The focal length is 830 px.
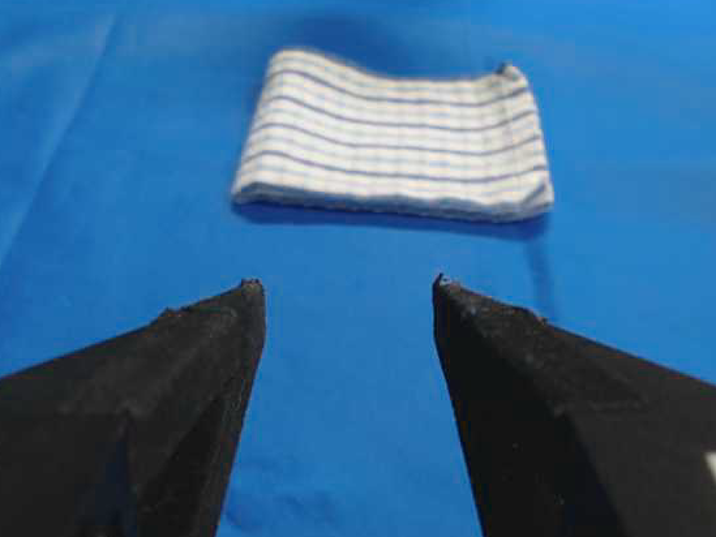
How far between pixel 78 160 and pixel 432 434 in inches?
10.74

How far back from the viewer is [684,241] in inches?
18.34

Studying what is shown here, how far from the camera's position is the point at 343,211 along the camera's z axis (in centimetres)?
47.1

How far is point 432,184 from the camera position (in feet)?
1.566

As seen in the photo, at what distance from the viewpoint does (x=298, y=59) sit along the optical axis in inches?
21.00

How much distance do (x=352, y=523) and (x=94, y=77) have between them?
1.204 feet

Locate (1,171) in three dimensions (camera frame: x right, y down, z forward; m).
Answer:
(-0.209, -0.057, 0.481)

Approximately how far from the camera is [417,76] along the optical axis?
0.573 metres

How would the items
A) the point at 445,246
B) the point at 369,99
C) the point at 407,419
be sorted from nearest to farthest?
the point at 407,419
the point at 445,246
the point at 369,99

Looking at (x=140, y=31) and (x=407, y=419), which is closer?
(x=407, y=419)

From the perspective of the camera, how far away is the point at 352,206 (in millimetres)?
468

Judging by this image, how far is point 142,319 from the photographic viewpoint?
0.404 meters

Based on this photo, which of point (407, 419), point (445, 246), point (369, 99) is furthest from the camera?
point (369, 99)

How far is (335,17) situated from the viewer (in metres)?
0.630

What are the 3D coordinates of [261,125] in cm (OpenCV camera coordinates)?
(-5.8, -8.5, 49.4)

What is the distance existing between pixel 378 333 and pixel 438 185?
0.365ft

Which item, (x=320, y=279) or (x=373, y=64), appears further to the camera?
(x=373, y=64)

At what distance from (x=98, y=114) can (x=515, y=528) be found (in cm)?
47.1

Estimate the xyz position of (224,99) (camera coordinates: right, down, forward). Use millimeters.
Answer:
(-87, -111, 543)

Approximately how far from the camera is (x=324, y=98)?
521 mm

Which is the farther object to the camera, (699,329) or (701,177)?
(701,177)

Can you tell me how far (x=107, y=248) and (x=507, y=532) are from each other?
35.8 cm

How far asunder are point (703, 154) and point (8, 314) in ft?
1.368
